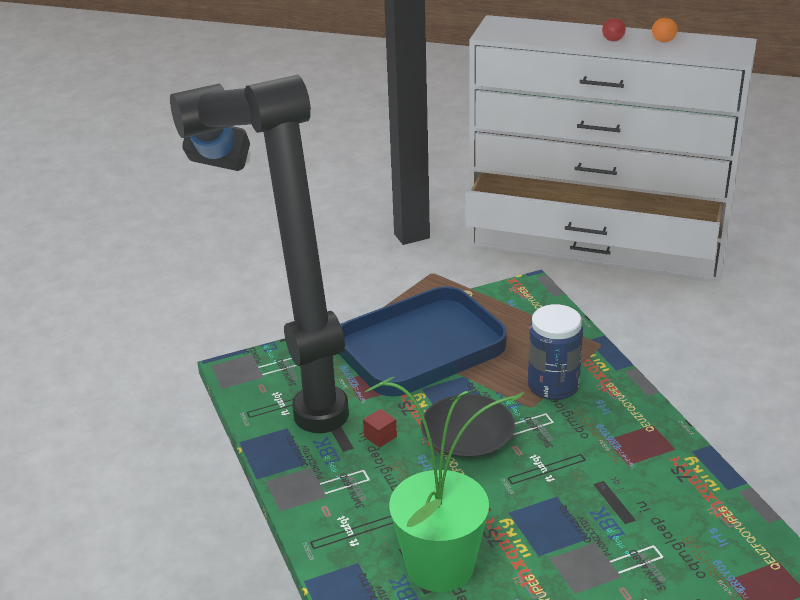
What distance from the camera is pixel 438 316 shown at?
2086mm

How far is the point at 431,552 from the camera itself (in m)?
1.514

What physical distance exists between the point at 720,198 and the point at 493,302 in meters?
1.476

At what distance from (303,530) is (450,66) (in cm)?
346.1

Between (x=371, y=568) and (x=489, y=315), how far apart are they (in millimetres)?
577

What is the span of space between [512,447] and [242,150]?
2.064 feet

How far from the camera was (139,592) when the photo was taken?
8.574 feet

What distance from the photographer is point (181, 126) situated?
1719 mm

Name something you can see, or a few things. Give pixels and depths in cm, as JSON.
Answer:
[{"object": "jar", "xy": [555, 352], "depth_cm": 183.1}, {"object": "cube", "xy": [380, 428], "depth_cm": 179.7}]

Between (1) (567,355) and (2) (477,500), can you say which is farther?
(1) (567,355)

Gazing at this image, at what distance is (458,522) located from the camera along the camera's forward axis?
151.9 centimetres

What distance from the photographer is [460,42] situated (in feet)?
16.546

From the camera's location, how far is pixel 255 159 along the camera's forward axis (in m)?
4.262

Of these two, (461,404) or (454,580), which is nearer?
(454,580)

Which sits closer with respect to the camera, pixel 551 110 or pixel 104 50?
pixel 551 110

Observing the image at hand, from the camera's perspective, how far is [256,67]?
4.929 meters

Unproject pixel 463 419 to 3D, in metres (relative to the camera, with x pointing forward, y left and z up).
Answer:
(1.856, -0.099, -0.187)

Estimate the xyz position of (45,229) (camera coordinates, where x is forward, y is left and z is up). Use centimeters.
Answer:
(390.7, 116.6, 23.2)
